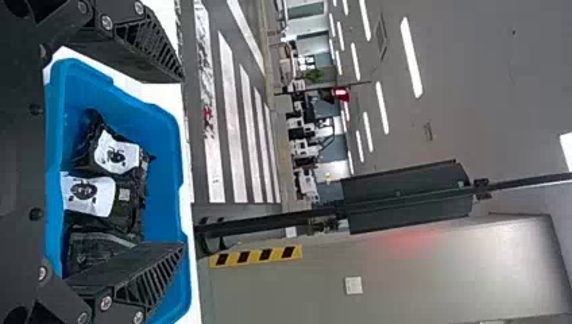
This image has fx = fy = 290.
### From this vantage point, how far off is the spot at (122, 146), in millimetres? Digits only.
422

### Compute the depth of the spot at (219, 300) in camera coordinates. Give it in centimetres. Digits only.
241.0

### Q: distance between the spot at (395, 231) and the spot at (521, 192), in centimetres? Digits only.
116.5

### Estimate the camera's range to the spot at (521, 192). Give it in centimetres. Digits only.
248.6

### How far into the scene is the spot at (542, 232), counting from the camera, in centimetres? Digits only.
217.0

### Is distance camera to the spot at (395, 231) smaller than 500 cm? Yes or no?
yes

